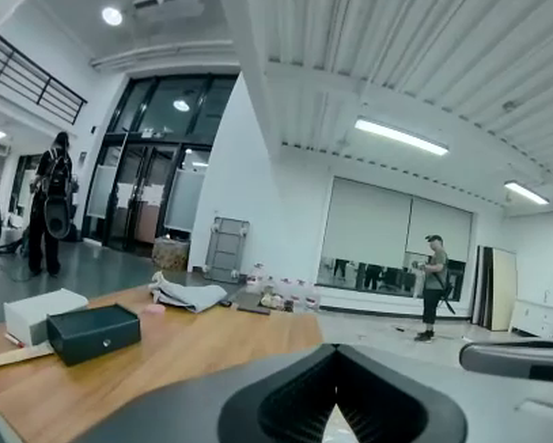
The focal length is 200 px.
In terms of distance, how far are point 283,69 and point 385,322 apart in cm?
383.2

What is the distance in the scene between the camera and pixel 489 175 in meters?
2.24

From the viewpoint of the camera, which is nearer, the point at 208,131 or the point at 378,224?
the point at 378,224

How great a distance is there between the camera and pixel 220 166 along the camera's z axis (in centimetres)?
385.8

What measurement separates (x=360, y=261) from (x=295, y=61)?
3.22 meters

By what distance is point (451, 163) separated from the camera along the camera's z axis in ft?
8.11

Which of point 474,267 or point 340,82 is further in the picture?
point 474,267

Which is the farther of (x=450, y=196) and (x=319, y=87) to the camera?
(x=450, y=196)

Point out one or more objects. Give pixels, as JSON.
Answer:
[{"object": "bag", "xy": [336, 439]}]

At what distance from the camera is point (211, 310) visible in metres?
0.92

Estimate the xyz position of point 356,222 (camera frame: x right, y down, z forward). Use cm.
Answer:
(147.2, -0.4, 360.2)

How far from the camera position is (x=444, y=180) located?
305.2cm

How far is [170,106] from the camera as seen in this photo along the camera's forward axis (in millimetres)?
4659

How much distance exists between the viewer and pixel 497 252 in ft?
8.68

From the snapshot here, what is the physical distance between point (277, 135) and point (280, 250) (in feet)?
6.29

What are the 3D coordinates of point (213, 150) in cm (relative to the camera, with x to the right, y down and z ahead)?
(-120.5, -134.2, 391.4)

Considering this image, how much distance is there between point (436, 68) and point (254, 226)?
10.834 ft

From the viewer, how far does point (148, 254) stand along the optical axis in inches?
163.28
